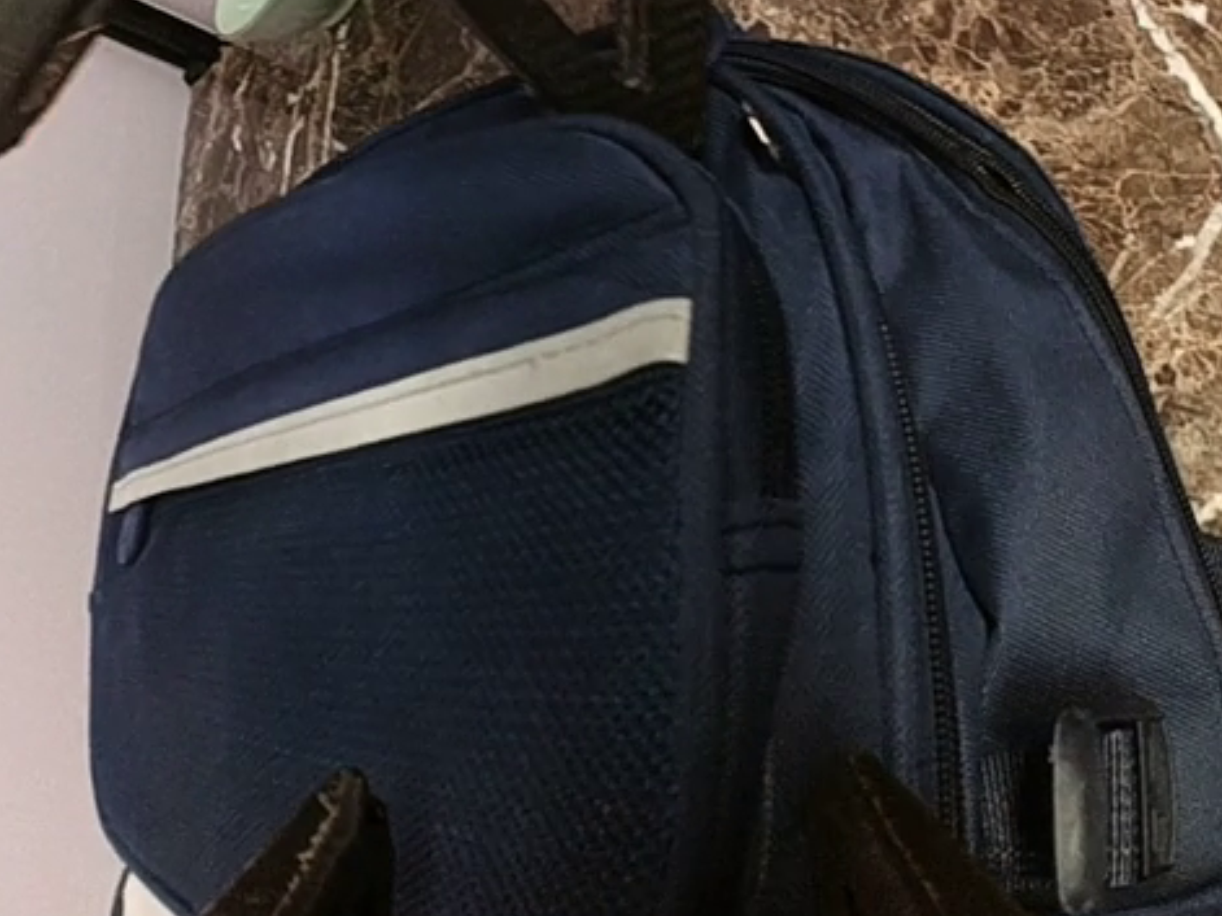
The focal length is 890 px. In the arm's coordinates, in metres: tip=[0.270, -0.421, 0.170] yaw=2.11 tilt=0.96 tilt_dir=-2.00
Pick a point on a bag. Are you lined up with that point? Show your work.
Bag: at (559, 569)
Where the gripper would land if it went straight down: (605, 806)
Error right in the picture ≈ -0.009 m
Error up in the picture ≈ 0.029 m
Picture right, in the arm's axes = (cos(yaw), sin(yaw)) = (cos(2.11), sin(2.11)) = (-0.513, 0.858)
Picture up, in the arm's axes = (-sin(yaw), cos(yaw)) = (-0.858, -0.513)
Move = error right × picture right + error up × picture up = -0.009 × (-0.513, 0.858) + 0.029 × (-0.858, -0.513) = (-0.020, -0.023) m
Target = tip + move = (0.270, -0.421) + (-0.020, -0.023) = (0.250, -0.444) m
Distance to move = √((-0.020)² + (-0.023)²) = 0.030 m
Lined up (within 0.02 m)? 0.030 ≥ 0.02, so no
